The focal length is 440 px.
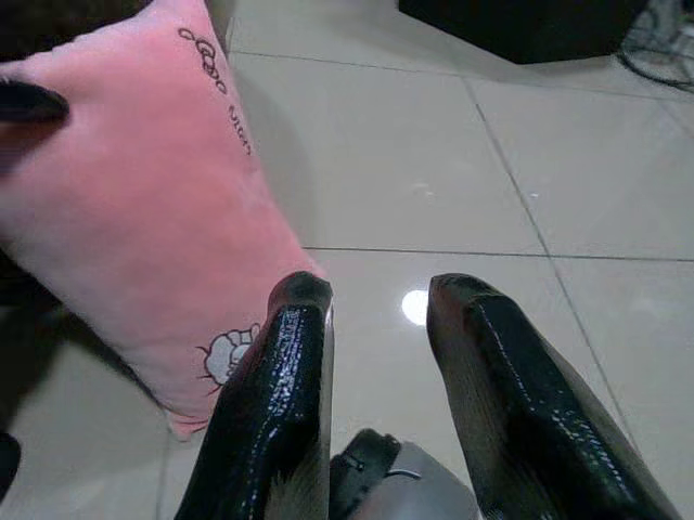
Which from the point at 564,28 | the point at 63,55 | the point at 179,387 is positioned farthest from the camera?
the point at 564,28

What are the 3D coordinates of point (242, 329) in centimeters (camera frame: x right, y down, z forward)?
(-10.2, 7.2, 43.1)

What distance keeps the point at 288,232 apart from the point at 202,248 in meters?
0.129

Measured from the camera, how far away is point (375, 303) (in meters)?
0.596

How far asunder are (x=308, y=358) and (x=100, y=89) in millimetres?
311

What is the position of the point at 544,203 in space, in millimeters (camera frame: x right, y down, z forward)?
(351, -94, 776)

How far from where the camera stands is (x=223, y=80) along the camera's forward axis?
383mm

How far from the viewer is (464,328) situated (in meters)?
0.075

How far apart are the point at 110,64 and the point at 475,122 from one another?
728 mm

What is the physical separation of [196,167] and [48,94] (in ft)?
0.355

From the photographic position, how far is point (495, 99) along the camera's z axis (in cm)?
94.2

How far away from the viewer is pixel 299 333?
0.223ft

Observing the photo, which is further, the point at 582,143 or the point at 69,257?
the point at 582,143

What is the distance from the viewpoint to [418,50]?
40.34 inches

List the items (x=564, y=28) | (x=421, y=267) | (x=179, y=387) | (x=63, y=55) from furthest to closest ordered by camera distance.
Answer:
(x=564, y=28) → (x=421, y=267) → (x=179, y=387) → (x=63, y=55)

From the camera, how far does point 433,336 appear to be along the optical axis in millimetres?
103

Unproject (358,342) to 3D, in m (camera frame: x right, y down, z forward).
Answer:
(0.015, 0.109, 0.552)

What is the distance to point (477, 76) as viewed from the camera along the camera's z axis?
99.1 cm

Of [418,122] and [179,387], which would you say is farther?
[418,122]

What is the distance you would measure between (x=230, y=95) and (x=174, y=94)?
0.067 meters

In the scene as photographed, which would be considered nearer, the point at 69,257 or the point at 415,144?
the point at 69,257

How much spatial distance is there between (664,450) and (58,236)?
673mm

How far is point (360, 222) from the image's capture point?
68.0cm
